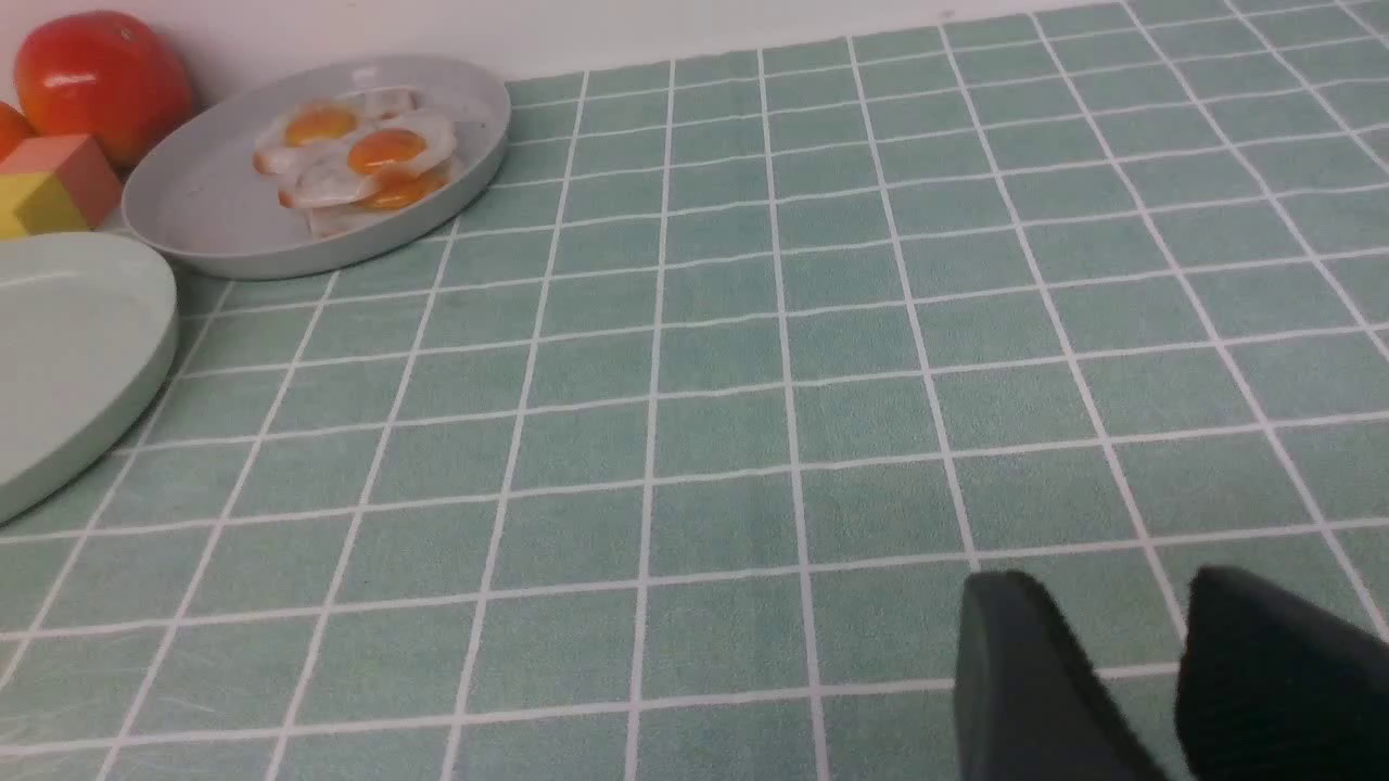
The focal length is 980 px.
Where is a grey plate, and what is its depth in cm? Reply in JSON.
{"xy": [204, 213], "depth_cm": 47.6}
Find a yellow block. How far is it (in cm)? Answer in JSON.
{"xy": [36, 204], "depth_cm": 45.2}
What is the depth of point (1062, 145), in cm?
43.4
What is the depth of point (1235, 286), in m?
0.35
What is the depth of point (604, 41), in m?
0.55
